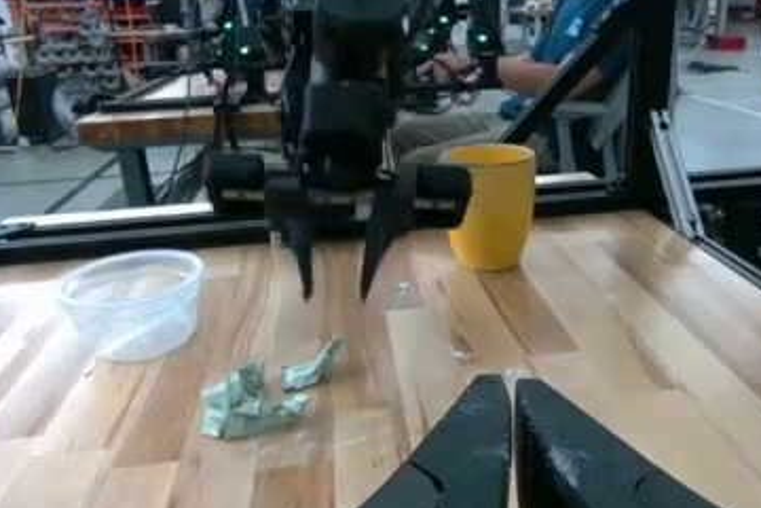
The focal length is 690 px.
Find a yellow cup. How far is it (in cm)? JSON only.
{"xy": [489, 236], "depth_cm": 61.5}
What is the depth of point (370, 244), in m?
0.48
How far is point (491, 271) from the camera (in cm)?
63.4
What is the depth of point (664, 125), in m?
0.74
